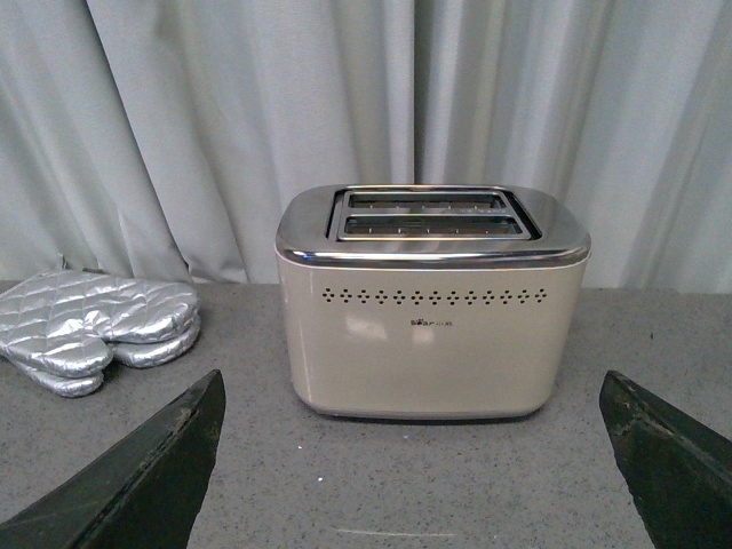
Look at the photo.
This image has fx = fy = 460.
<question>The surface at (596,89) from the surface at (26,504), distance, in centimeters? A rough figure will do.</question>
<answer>approximately 72 cm</answer>
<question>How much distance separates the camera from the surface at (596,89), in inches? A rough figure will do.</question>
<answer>approximately 22 in</answer>
